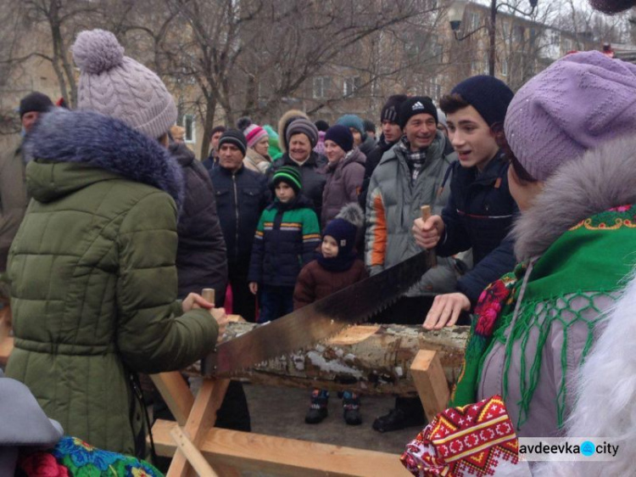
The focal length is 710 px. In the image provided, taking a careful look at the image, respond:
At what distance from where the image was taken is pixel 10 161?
5.26m

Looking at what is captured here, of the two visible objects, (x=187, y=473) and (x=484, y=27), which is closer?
(x=187, y=473)

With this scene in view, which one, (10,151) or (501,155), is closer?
(501,155)

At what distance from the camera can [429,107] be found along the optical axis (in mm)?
4805

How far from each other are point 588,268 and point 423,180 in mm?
3352

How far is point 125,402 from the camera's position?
2586mm

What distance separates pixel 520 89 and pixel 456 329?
1363 millimetres

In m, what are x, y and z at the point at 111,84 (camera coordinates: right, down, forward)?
(-0.87, -0.65, 2.99)

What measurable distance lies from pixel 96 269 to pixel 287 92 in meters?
13.1

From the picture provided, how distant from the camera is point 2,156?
5.37m

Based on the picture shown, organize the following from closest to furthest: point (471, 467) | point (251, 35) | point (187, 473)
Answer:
point (471, 467) < point (187, 473) < point (251, 35)

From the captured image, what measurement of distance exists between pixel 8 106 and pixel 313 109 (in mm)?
11851

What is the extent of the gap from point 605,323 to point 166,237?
5.42ft

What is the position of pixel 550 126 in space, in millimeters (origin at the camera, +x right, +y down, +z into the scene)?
(551, -264, 1686)

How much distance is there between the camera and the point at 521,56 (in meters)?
24.5

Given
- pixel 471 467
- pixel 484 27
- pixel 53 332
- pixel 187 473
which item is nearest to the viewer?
pixel 471 467

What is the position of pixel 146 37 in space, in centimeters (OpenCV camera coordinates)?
(-392, -457, 1623)

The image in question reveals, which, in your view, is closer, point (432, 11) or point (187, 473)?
point (187, 473)

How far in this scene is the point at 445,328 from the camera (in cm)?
297

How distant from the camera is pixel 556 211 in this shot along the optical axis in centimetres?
151

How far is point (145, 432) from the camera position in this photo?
275 cm

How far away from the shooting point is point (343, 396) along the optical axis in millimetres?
5844

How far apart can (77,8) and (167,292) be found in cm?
1566
